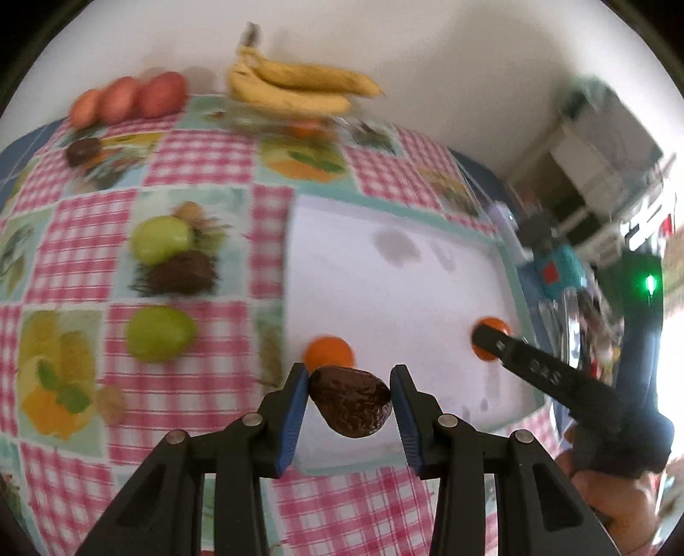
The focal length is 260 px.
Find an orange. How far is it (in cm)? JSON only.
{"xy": [328, 352], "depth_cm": 16.9}
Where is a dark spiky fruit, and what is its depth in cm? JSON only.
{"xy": [182, 274], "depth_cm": 15.5}
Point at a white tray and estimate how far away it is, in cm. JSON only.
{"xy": [385, 274], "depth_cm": 24.9}
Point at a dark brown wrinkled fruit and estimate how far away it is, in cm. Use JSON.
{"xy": [352, 406], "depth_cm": 10.5}
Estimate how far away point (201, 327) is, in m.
0.172
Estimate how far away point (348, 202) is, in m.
0.248
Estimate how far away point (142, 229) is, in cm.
14.8
